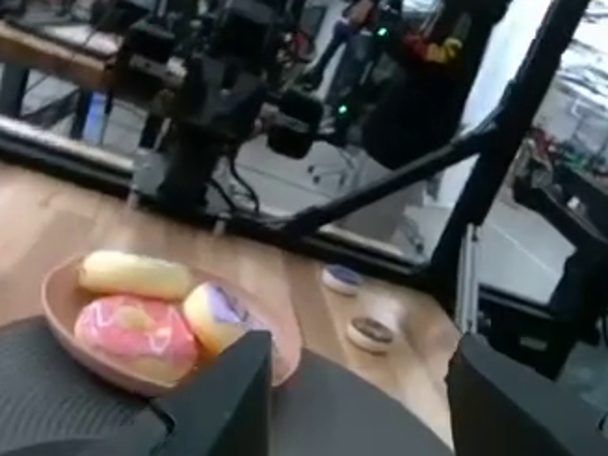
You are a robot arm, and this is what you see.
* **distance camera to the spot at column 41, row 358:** 15.1in.
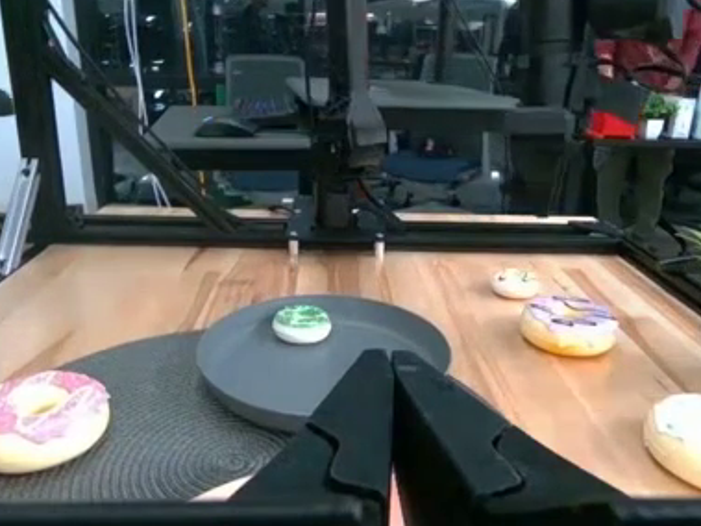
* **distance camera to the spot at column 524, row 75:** 21.4in.
